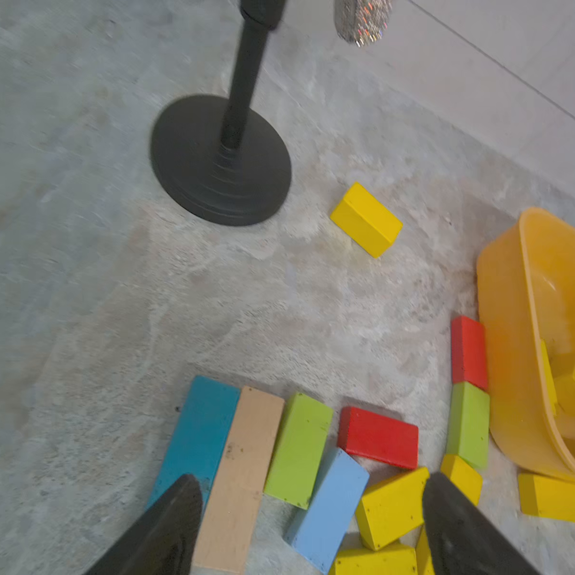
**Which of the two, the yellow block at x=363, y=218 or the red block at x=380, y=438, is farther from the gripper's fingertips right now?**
the yellow block

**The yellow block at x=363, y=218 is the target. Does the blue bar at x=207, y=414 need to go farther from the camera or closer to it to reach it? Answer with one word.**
farther

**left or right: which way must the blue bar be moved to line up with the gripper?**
right

